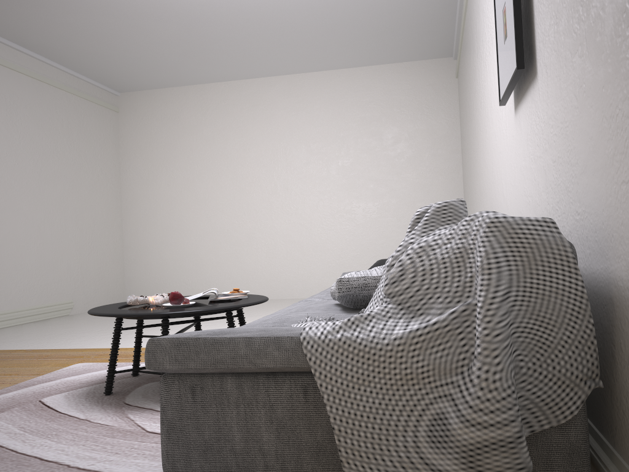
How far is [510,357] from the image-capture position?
3.90ft

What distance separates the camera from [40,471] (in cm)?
181

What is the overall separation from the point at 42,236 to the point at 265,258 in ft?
9.36

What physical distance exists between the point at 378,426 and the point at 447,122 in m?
6.62

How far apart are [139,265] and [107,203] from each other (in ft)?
3.39

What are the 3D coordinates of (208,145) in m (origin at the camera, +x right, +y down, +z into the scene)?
(-1.89, -1.34, 8.04)

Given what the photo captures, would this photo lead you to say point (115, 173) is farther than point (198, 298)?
Yes

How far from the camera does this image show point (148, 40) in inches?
250

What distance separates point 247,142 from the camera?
7926 millimetres

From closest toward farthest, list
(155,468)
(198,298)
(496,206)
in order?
(155,468) → (198,298) → (496,206)

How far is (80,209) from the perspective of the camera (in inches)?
287

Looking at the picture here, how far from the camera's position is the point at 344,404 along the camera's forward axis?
128 cm

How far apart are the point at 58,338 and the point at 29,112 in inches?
119

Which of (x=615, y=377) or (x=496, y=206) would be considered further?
(x=496, y=206)

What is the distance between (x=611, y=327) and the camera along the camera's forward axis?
1303 millimetres

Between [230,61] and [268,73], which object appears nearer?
[230,61]

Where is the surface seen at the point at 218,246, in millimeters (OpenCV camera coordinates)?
(-1723, 149, 7995)

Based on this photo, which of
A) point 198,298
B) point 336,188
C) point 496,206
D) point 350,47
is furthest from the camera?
point 336,188

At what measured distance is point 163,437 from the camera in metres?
1.43

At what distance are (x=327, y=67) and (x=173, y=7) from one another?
2595 millimetres

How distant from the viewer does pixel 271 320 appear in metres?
1.94

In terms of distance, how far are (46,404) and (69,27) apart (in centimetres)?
471

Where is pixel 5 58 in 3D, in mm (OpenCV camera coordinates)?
(-3728, -2006, 6139)
